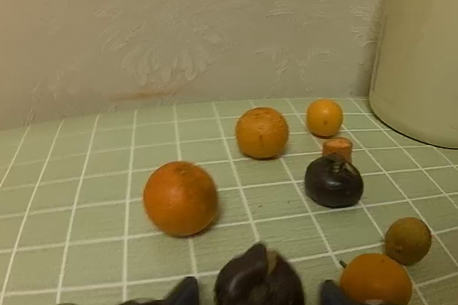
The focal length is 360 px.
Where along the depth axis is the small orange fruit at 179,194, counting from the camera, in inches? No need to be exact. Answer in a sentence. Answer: In camera coordinates, the small orange fruit at 179,194 has a depth of 7 in.
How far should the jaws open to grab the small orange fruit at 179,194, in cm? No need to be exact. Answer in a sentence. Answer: The small orange fruit at 179,194 is roughly 4 cm across.
